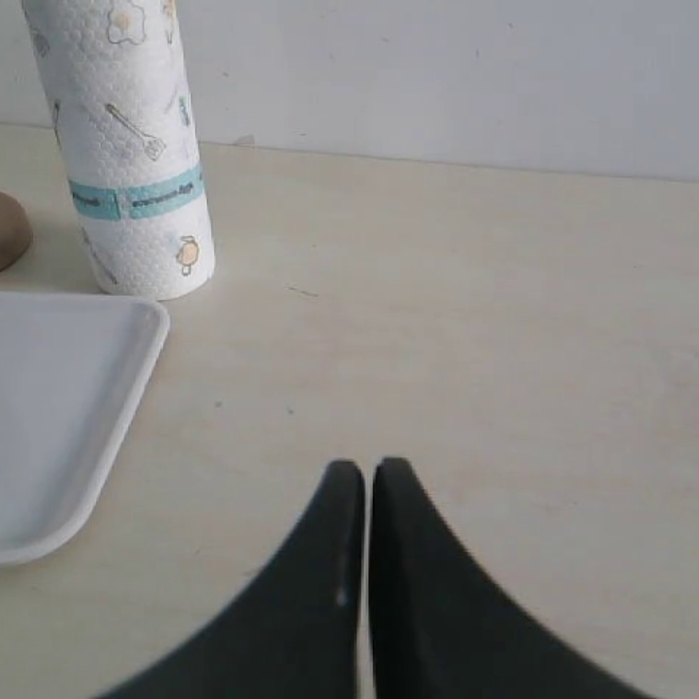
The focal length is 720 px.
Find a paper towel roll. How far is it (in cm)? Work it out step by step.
Position in the image: (109, 54)
Endpoints: (63, 154), (194, 134)
Size in pixels = √((194 - 63)² + (154 - 134)²) = 133 px
Actual size ≈ 7.5 cm
Depth = focal length × actual size / size in pixels = 720 × 7.5 / 133 = 40.6 cm
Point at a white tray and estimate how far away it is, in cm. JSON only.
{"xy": [29, 382], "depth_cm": 39.9}
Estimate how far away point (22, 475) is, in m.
0.345
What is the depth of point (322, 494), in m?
0.102
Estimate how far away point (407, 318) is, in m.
0.459
